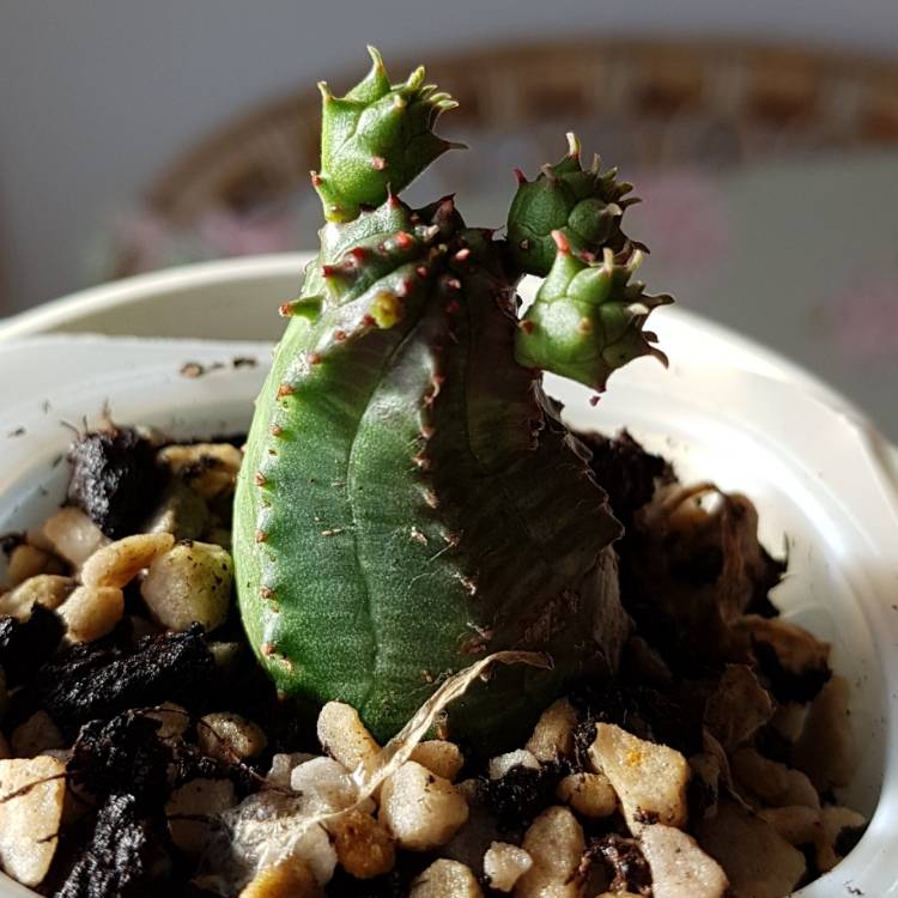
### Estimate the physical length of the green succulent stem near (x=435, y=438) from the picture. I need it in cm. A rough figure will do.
6cm.

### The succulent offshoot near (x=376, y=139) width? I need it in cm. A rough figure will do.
1cm.

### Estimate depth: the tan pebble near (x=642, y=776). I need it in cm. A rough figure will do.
18cm.

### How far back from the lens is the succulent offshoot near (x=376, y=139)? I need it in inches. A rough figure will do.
7in.

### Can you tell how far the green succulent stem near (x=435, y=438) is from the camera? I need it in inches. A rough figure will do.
7in.

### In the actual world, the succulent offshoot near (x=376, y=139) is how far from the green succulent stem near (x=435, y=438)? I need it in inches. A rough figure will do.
1in.

